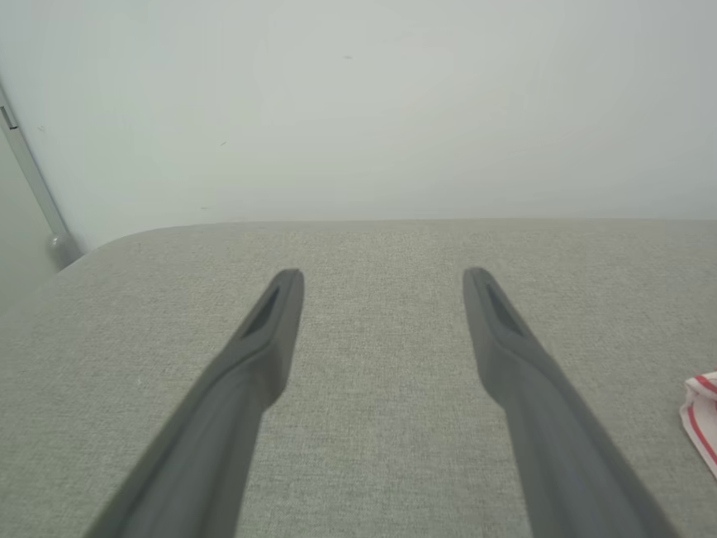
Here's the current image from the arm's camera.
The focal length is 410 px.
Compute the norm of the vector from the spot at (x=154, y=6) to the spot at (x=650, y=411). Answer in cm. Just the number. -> 72.8
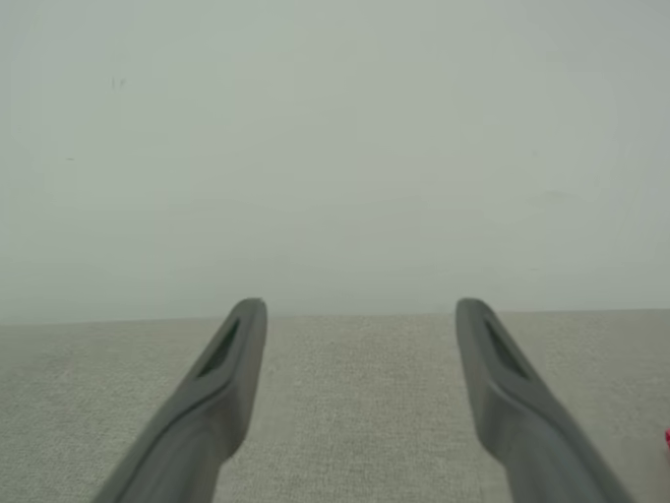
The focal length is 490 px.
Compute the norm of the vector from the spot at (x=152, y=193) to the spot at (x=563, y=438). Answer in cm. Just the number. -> 69.7
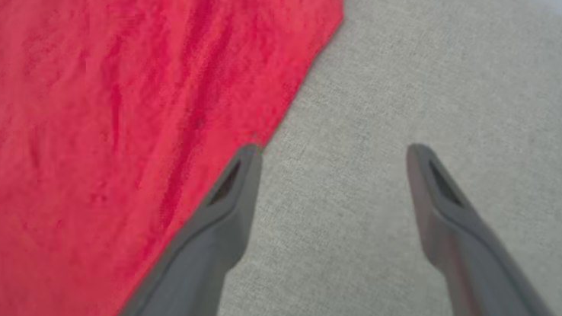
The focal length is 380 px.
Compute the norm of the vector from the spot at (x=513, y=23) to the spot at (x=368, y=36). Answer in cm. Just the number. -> 14.8
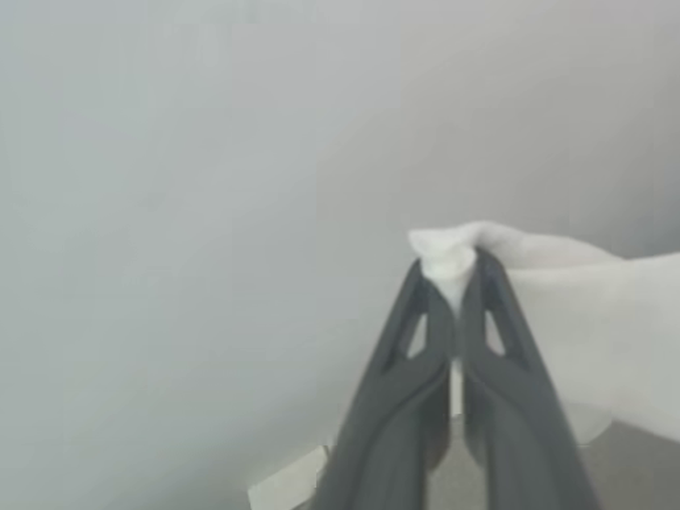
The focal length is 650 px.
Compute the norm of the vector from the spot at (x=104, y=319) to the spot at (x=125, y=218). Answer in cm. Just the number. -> 9.8
